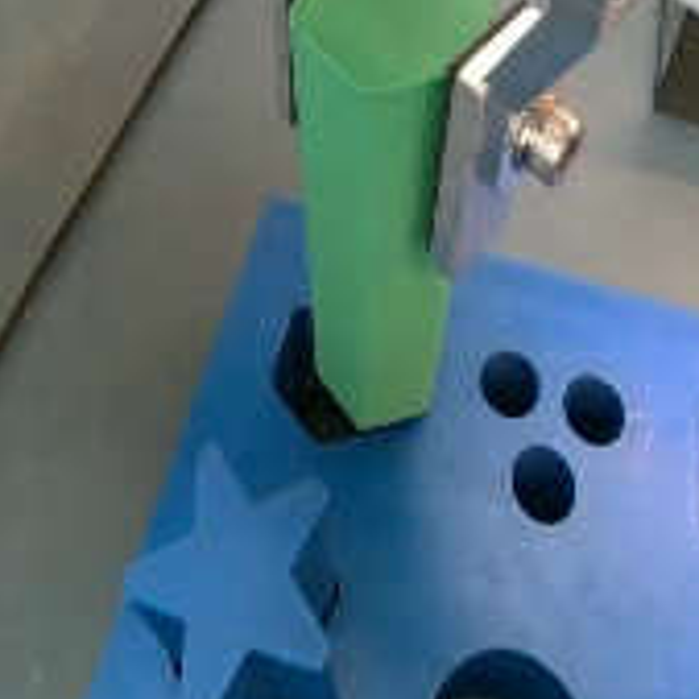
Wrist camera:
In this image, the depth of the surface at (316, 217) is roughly 0.154 m.
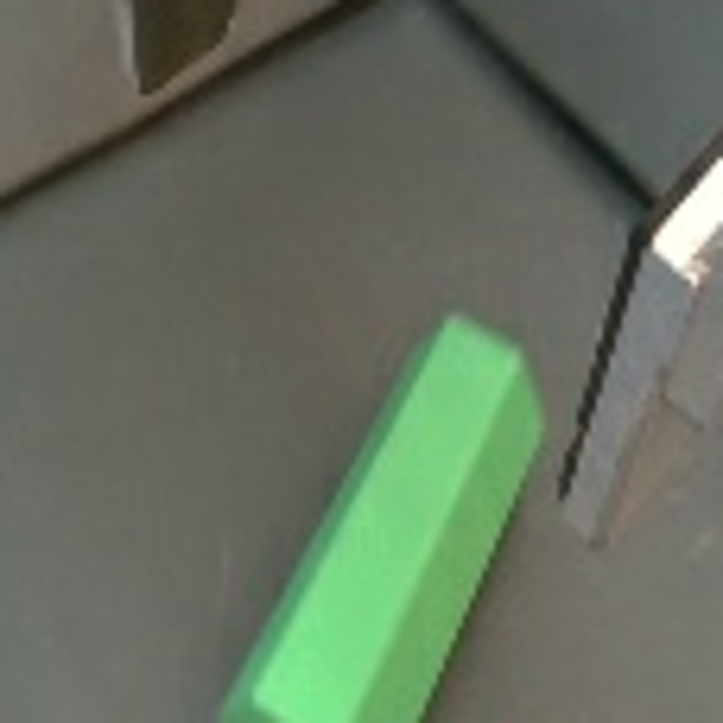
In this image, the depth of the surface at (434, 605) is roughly 0.235 m.
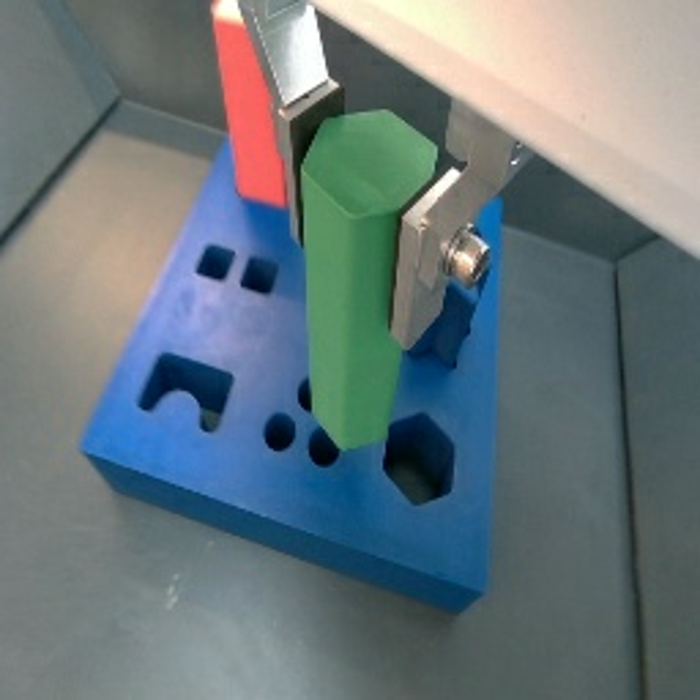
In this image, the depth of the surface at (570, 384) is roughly 0.329 m.
